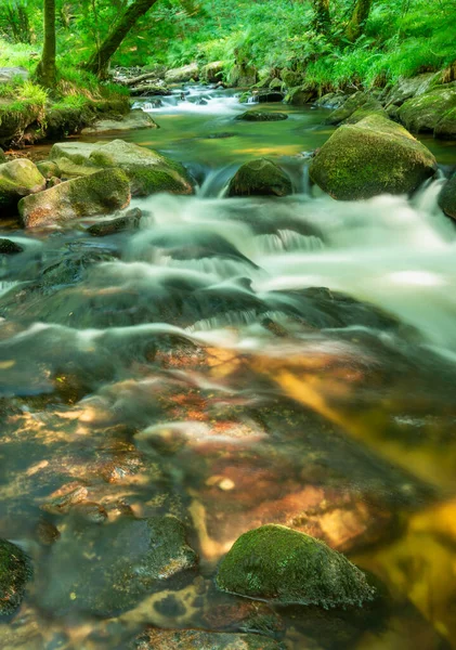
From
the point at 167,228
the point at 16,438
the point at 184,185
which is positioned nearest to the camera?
the point at 16,438

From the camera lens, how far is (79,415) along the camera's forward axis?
306cm

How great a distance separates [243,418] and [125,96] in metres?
13.8

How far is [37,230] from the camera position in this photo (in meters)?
6.29

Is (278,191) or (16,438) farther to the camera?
(278,191)

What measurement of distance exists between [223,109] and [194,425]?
1569 centimetres

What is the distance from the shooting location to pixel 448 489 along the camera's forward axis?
8.22 feet

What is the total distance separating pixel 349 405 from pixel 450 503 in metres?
0.93

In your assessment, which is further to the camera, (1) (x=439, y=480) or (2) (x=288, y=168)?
(2) (x=288, y=168)

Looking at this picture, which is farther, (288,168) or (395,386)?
(288,168)

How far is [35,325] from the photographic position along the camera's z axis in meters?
4.32

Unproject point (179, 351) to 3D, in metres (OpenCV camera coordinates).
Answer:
(-0.38, 0.21, 3.81)

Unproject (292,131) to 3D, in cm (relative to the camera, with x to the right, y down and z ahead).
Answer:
(154, -459, 1146)

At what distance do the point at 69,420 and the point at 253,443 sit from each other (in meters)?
1.15

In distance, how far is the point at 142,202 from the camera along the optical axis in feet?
24.0

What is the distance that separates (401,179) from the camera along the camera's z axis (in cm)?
693

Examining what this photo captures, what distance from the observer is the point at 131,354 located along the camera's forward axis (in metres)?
3.88

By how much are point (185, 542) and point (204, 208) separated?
587 centimetres

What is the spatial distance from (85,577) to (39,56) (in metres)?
16.0

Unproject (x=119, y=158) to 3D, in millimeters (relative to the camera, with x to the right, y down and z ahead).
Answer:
(-1721, -2641, 7676)

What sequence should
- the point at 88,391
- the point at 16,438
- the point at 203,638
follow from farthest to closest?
the point at 88,391, the point at 16,438, the point at 203,638

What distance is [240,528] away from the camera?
2.26 meters

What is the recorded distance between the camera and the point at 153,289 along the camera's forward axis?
16.1 ft
